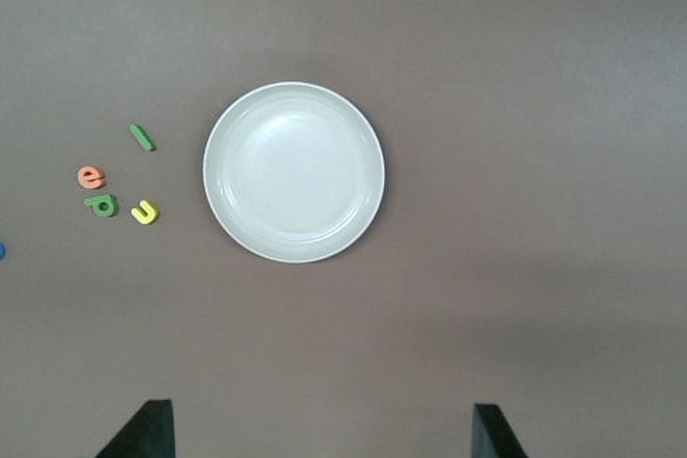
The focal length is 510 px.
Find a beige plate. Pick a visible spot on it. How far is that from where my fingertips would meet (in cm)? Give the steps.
Where the fingertips would meet: at (327, 415), depth ≈ 16.4 cm
Beige plate: at (294, 173), depth ≈ 57.9 cm
Ahead = object depth − fingertip depth = 57.9 − 16.4 = 41.5 cm
Right of the fingertips ≈ -6.5 cm
Down from the fingertips ≈ -12.4 cm
Straight-line distance = √(ahead² + right² + down²) = √(41.5² + (-6.5)² + (-12.4)²) = 43.8 cm
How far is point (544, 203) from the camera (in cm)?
59.1
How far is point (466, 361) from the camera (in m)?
0.628
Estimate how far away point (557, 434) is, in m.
0.648
